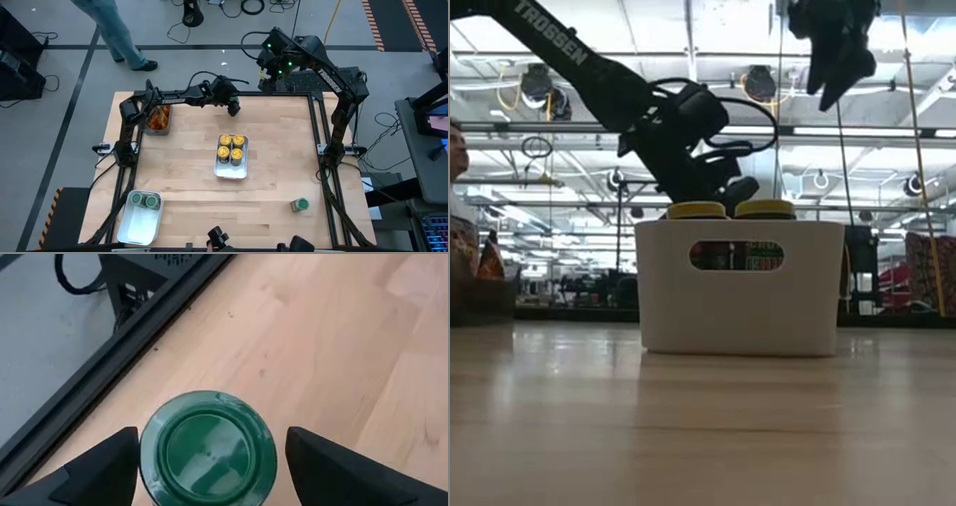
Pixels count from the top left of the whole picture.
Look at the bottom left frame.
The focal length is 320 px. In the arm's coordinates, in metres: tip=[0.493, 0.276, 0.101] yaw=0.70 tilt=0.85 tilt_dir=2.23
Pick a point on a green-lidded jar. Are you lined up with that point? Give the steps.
Green-lidded jar: pixel (206, 455)
Where the gripper would land, going straight down: (212, 445)
Gap right in the image: about -0.003 m
Gap up in the image: about -0.007 m
Image right, in the arm's axes = (cos(yaw), sin(yaw)) = (cos(0.70), sin(0.70)) = (0.765, 0.644)
Image up, in the arm's axes = (-sin(yaw), cos(yaw)) = (-0.644, 0.765)
Move = gap right * image right + gap up * image up = -0.003 * (0.765, 0.644) + (-0.007) * (-0.644, 0.765) = (0.002, -0.007) m
New position = tip + move = (0.493, 0.276) + (0.002, -0.007) = (0.495, 0.269) m
Distance to move = sqrt(0.002^2 + (-0.007)^2) = 0.007 m
Lined up (within 0.02 m)? 0.007 < 0.02, so yes
